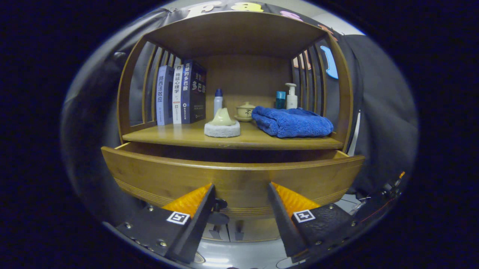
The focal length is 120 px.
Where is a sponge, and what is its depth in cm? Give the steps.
Location: (217, 131)
Edges: (204, 130), (240, 128)
Apparent span = sqrt((240 - 204)^2 + (130 - 128)^2) = 36 px
Real span ≈ 6.8 cm
Depth = focal length * real span / apparent span = 120 * 6.8 / 36 = 22.7 cm
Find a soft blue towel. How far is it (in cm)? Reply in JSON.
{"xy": [295, 122], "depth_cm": 21.3}
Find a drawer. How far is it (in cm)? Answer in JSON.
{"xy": [158, 171], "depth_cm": 12.7}
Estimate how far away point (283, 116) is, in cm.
21.9
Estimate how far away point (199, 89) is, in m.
0.413
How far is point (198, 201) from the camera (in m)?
0.094
